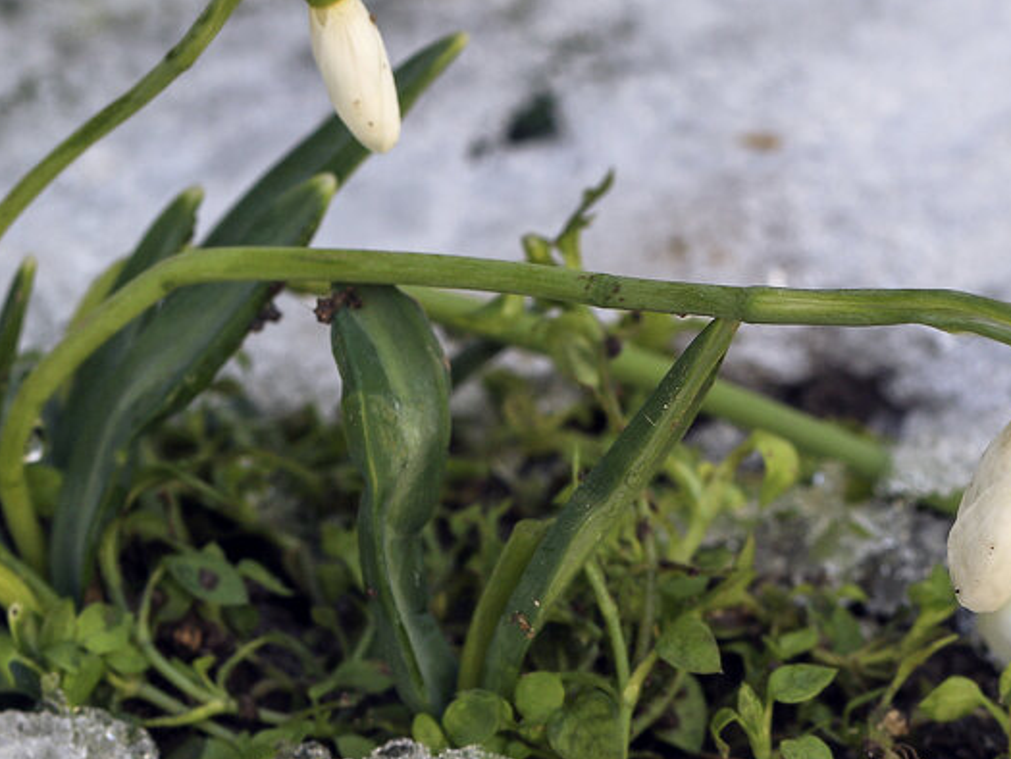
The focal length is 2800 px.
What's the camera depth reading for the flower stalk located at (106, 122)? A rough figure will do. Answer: 25 centimetres.
